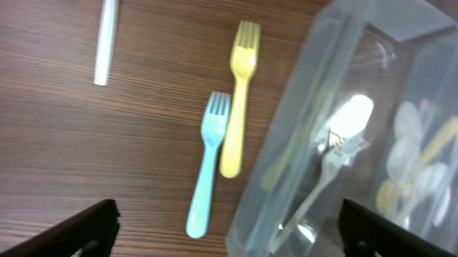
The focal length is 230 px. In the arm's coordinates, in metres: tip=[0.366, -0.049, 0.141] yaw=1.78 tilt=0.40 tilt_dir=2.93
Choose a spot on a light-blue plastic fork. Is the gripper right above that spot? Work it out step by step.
Light-blue plastic fork: at (212, 129)
Going straight down, the gripper lands at: (203, 147)
Error right in the image ≈ 0.008 m
Error up in the image ≈ 0.019 m
Image right, in the arm's axes = (cos(yaw), sin(yaw)) = (cos(1.78), sin(1.78)) = (-0.208, 0.978)
Image up, in the arm's axes = (-sin(yaw), cos(yaw)) = (-0.978, -0.208)
Move = error right × image right + error up × image up = 0.008 × (-0.208, 0.978) + 0.019 × (-0.978, -0.208) = (-0.020, 0.004) m
Goal = tip + move = (0.366, -0.049) + (-0.020, 0.004) = (0.346, -0.045) m
Length of the move = √((-0.020)² + 0.004²) = 0.02040 m
Lined up (within 0.02 m)? 0.02040 ≥ 0.02, so no
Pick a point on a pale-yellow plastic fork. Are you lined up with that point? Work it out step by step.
Pale-yellow plastic fork: at (245, 48)
Going straight down, the gripper lands at: (203, 147)
Error right in the image ≈ 0.042 m
Error up in the image ≈ 0.101 m
Image right, in the arm's axes = (cos(yaw), sin(yaw)) = (cos(1.78), sin(1.78)) = (-0.208, 0.978)
Image up, in the arm's axes = (-sin(yaw), cos(yaw)) = (-0.978, -0.208)
Move = error right × image right + error up × image up = 0.042 × (-0.208, 0.978) + 0.101 × (-0.978, -0.208) = (-0.108, 0.020) m
Goal = tip + move = (0.366, -0.049) + (-0.108, 0.020) = (0.258, -0.029) m
Length of the move = √((-0.108)² + 0.020²) = 0.110 m
Lined up (within 0.02 m)? 0.110 ≥ 0.02, so no
